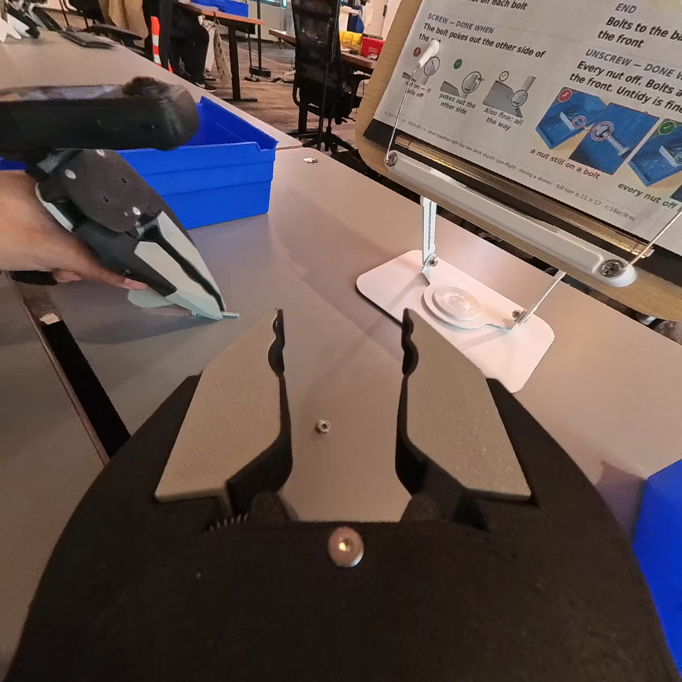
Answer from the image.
(1) Looking at this photo, what's the depth of the spot at pixel (614, 192)? Reply in plain English.
Solution: 0.198 m, roughly.
(2) is the camera less than 0.4 m away from the spot at pixel (91, 94)
Answer yes or no.
Solution: Yes.
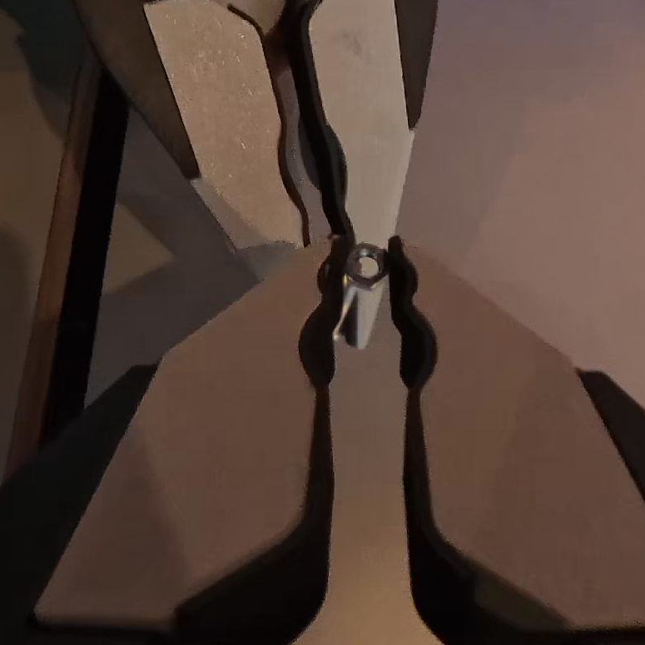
(3) Looking at this photo, what's the depth of the spot at pixel (47, 372)? Reply in plain English.
Solution: 0.232 m, roughly.
(4) is the camera less than 0.044 m away from the spot at pixel (215, 349)
Answer yes or no.
Solution: No.
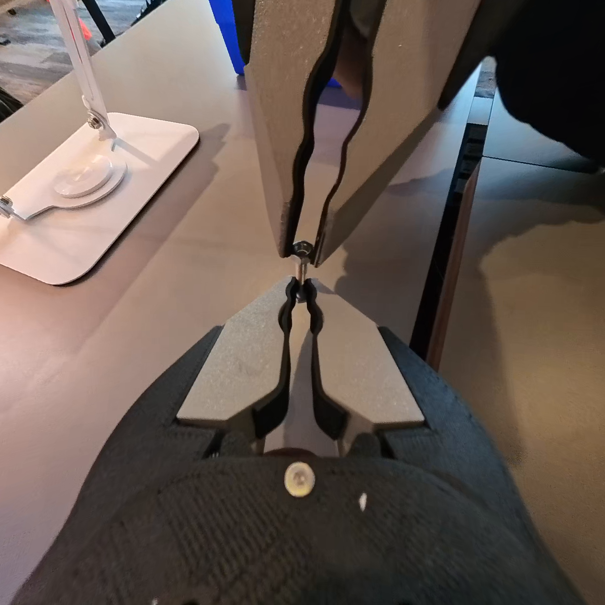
(5) Looking at this photo, what's the depth of the spot at pixel (543, 61)? Reply in plain English.
Solution: 0.149 m, roughly.
(6) is the camera less than 0.1 m away from the spot at pixel (263, 354)
Answer yes or no.
Solution: Yes.
